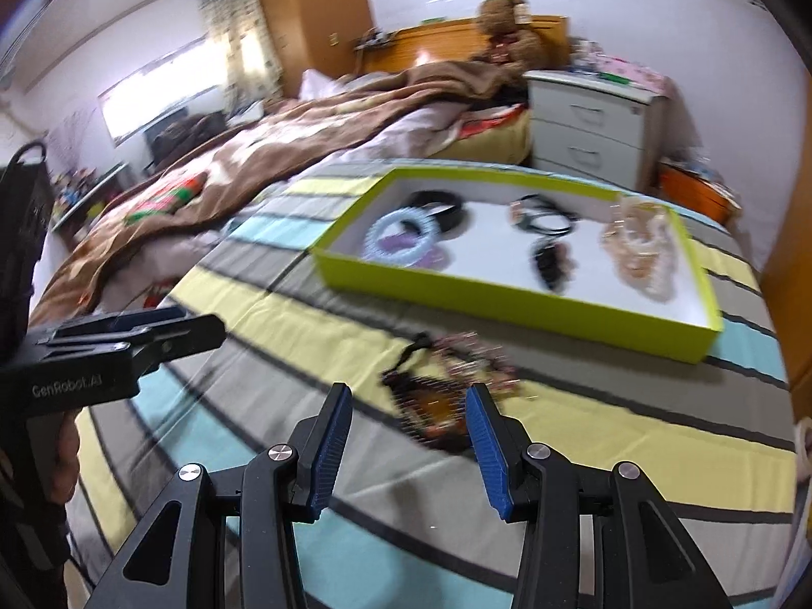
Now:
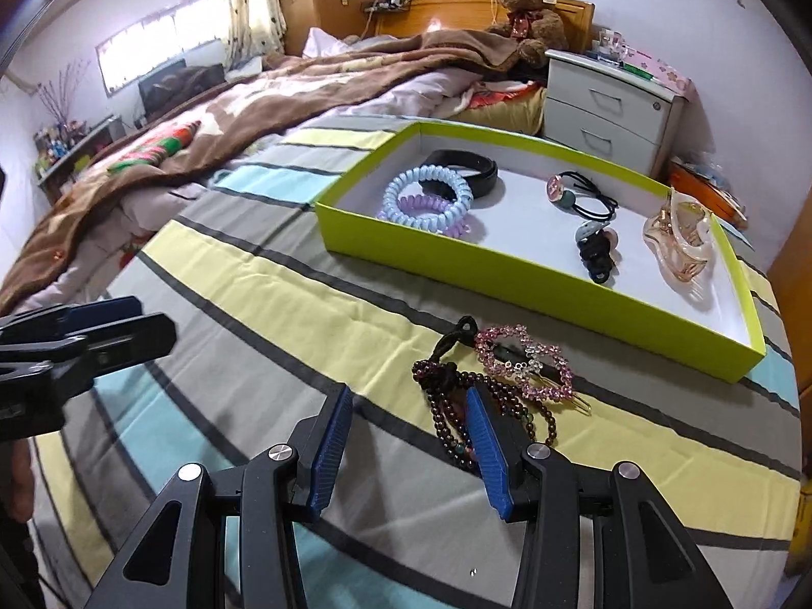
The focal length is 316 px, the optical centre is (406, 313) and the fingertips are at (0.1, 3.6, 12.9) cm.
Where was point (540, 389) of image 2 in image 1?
[487, 382]
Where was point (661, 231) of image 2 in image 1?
[613, 235]
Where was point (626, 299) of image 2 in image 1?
[572, 301]
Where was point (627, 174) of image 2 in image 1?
[588, 187]
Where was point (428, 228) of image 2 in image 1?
[401, 262]
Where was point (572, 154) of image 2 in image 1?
[536, 178]
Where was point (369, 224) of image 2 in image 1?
[354, 263]
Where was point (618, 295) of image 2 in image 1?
[565, 299]
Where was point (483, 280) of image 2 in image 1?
[446, 299]
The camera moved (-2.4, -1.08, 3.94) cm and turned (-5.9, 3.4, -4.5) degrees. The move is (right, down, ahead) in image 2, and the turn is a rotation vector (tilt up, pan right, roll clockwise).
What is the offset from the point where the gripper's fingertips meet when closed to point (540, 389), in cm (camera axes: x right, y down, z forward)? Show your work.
In image 1: (487, 382)
Lens distortion: too large to triangulate
Depth ≈ 11.9 cm
Right of the camera ≈ 5.5 cm
Down from the camera ≈ 3.2 cm
Offset = (right, down, depth) - fingertips = (5.5, 3.2, 11.9) - (0.1, 3.6, 12.9) = (5.4, -0.4, -1.0) cm
If I closed now, would that point be between the fingertips? no
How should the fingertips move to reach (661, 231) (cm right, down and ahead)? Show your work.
In image 1: (613, 235)
Lens distortion: too large to triangulate
Depth ≈ 15.8 cm
Right of the camera ≈ 17.5 cm
Down from the camera ≈ -5.6 cm
Offset = (right, down, depth) - fingertips = (17.5, -5.6, 15.8) - (0.1, 3.6, 12.9) = (17.4, -9.2, 2.9) cm
If I closed now, would that point be between the fingertips? no
